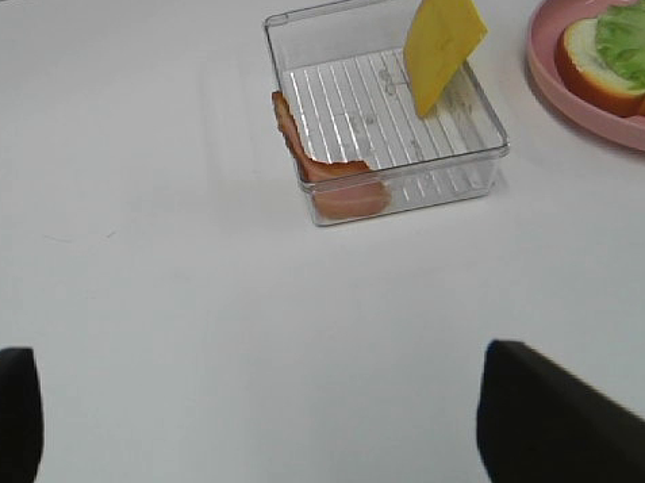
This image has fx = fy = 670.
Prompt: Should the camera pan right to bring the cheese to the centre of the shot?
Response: yes

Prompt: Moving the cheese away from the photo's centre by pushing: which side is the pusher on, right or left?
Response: left

